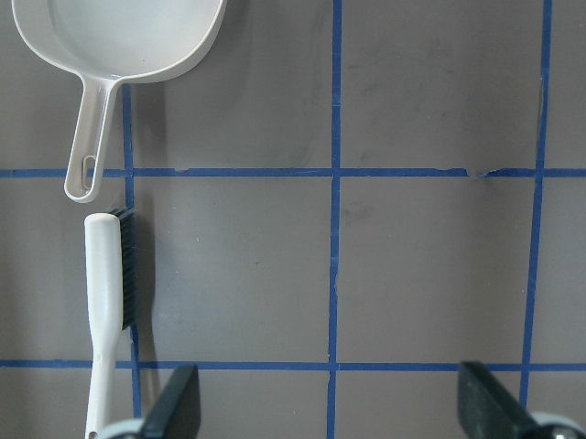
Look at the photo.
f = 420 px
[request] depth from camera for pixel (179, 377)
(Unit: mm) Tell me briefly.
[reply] About 135 millimeters.
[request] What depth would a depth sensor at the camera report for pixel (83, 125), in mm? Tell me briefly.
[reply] It's 440 millimeters away.
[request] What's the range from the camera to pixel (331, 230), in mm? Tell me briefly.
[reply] Estimated at 505 millimeters.
